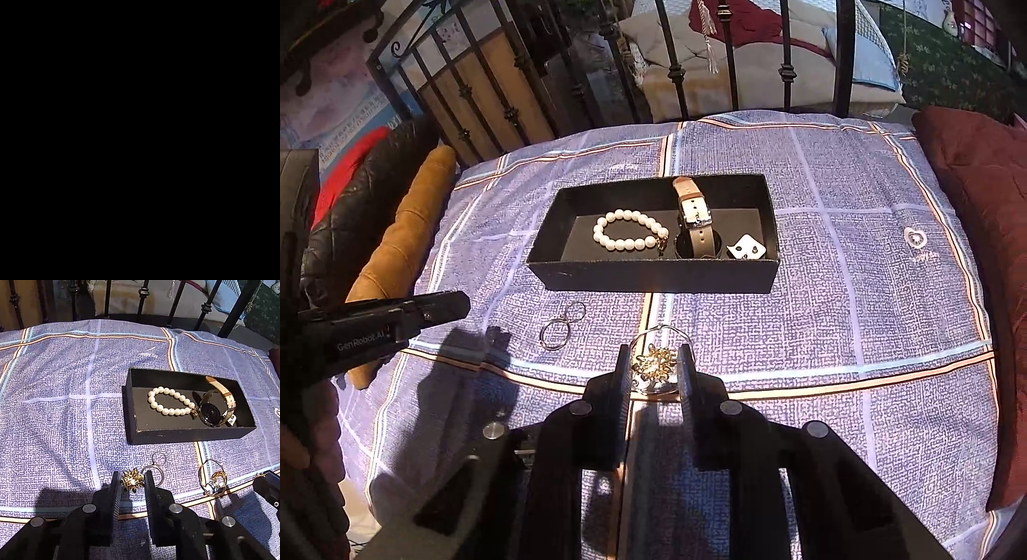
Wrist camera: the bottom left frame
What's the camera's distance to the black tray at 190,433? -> It's about 21.2 centimeters away.
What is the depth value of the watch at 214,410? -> It's 26.8 centimeters away.
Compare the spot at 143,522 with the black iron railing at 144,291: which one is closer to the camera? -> Closer: the spot at 143,522
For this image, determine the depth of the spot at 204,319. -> Roughly 95.9 centimeters from the viewpoint.
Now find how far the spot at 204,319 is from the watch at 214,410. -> Approximately 100.2 centimeters.
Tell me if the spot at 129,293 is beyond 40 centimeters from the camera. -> yes
